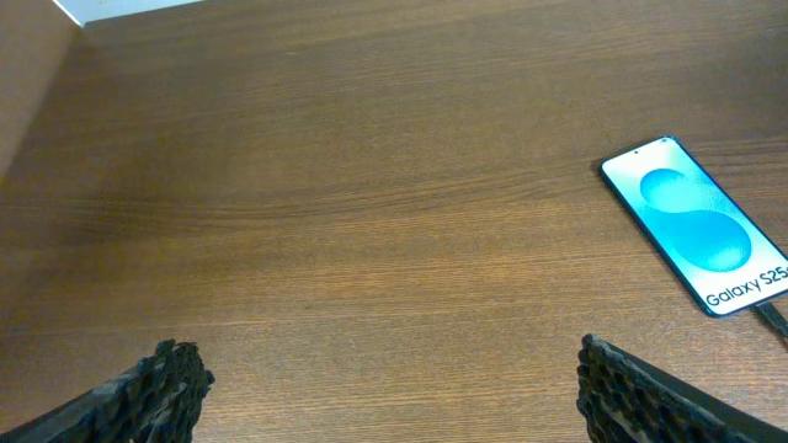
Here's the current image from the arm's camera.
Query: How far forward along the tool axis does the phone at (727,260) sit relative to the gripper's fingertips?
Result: 20.1 centimetres.
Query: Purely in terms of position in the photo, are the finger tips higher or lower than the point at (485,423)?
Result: Higher.
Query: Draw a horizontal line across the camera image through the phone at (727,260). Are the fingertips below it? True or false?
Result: True.
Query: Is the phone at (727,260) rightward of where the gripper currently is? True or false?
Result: True.
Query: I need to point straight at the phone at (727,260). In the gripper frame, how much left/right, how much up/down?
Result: 26.6 centimetres right; 9.4 centimetres down.
